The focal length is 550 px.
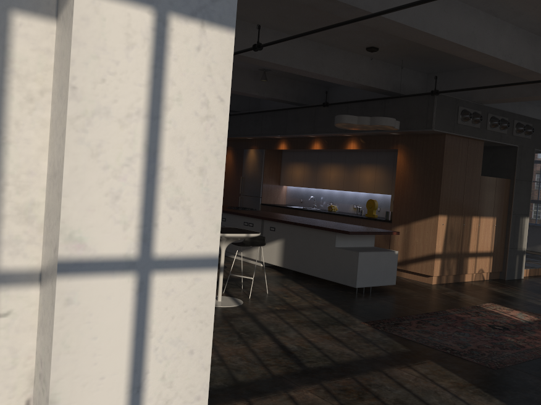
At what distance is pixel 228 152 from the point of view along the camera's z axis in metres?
15.5

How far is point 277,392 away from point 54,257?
3341 millimetres

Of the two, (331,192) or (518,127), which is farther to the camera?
(331,192)

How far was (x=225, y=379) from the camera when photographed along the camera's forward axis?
4448mm

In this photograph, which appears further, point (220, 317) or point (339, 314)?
point (339, 314)

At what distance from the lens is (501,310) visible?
7.77 metres

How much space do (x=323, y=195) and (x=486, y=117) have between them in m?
4.50

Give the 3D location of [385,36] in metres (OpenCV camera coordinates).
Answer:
(1.75, -2.53, 8.27)

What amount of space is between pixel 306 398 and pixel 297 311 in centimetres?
280

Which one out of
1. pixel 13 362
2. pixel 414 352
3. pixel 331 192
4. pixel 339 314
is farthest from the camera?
pixel 331 192

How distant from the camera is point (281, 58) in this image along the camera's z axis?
8573 mm

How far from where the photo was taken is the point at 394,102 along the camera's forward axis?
32.5 feet

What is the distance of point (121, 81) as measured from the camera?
49.7 inches

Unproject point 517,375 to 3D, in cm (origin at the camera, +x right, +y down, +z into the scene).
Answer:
(230, 161, 502)

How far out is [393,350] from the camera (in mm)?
5547

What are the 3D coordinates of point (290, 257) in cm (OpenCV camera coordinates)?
(36, 97, 962)

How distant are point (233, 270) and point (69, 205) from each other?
8.63 m

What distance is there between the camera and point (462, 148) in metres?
9.87

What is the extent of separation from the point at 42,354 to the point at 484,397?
405 cm

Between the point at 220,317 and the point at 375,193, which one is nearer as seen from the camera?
the point at 220,317

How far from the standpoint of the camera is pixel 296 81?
40.7ft

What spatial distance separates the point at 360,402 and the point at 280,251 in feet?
19.0

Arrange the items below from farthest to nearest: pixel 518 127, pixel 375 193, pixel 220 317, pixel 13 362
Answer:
pixel 375 193
pixel 518 127
pixel 220 317
pixel 13 362
